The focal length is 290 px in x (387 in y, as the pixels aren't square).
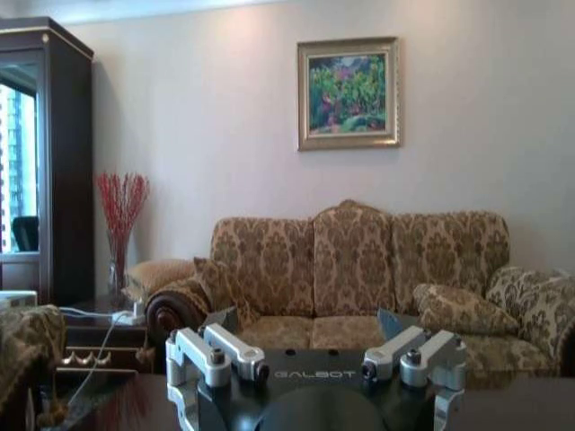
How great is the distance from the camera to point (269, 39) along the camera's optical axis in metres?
2.34

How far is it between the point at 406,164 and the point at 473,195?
523 millimetres

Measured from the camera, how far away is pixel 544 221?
83.34 inches

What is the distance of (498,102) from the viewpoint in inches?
85.27

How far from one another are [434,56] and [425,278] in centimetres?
130.4

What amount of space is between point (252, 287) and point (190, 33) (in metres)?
1.68

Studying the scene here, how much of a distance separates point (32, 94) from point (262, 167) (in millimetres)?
1744

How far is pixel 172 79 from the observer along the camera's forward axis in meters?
2.43

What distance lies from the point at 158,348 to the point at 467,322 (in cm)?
156.7

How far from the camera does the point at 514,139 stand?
7.057ft

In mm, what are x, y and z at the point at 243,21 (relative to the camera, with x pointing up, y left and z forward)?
(1231, 397, 2367)

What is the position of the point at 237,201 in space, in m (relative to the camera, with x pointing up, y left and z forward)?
(0.120, 0.437, 2.365)

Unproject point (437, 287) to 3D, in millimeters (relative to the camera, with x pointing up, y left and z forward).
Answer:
(-289, -843, 1678)

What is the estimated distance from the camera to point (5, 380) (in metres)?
0.95

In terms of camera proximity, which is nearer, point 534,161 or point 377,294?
point 377,294

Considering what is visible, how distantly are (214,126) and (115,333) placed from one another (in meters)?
1.38

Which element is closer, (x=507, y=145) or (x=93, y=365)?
(x=93, y=365)

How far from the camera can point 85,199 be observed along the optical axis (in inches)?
93.52

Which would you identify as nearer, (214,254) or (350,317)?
(350,317)

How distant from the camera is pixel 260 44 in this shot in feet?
7.71

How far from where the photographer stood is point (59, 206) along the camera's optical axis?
213.7 cm

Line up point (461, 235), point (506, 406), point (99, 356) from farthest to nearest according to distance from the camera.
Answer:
point (461, 235) > point (99, 356) > point (506, 406)

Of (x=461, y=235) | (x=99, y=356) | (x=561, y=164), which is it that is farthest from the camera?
(x=561, y=164)
